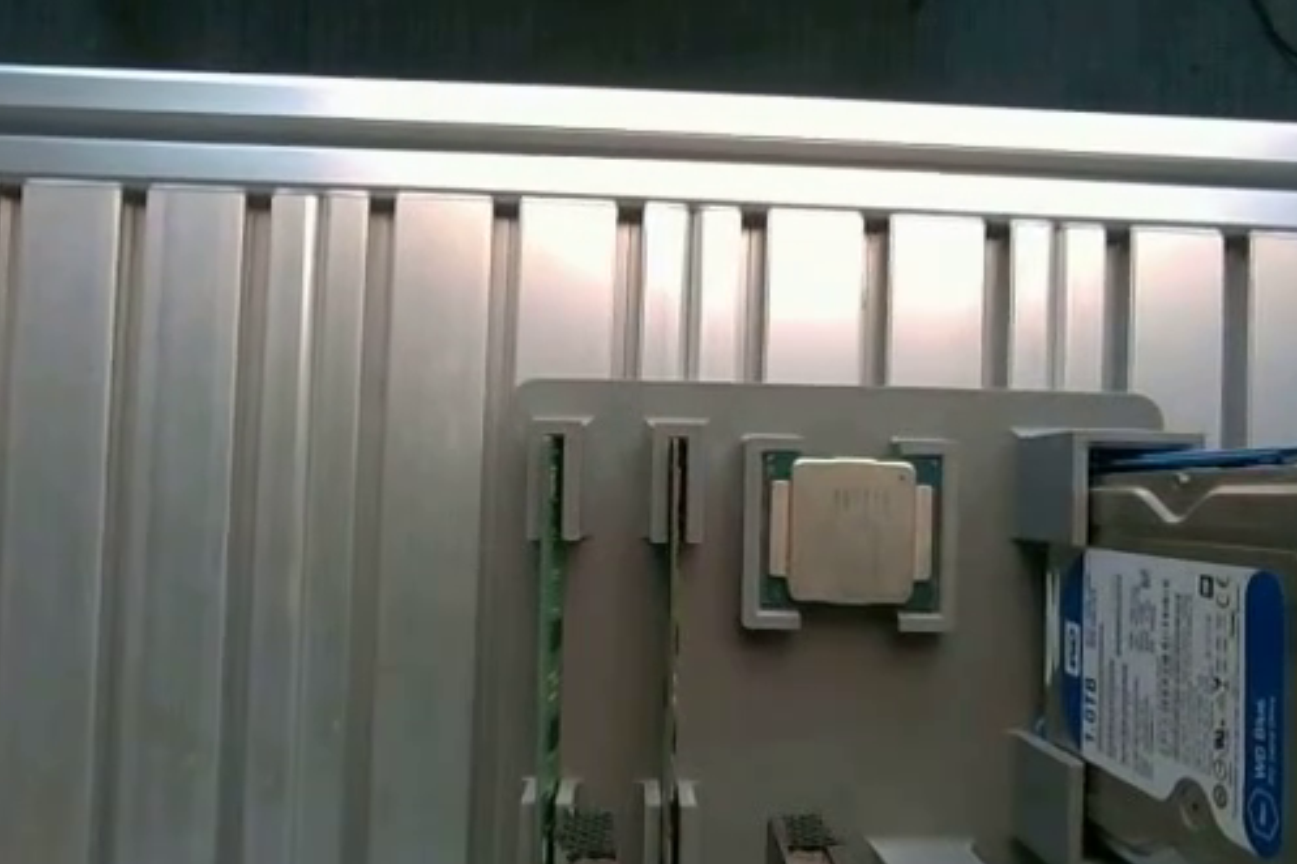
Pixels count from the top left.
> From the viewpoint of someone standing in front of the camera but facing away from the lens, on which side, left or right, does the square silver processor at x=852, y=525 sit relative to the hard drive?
left
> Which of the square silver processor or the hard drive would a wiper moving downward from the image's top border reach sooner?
the square silver processor
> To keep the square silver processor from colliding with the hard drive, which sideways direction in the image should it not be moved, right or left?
right
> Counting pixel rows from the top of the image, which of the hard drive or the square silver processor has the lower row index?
the square silver processor
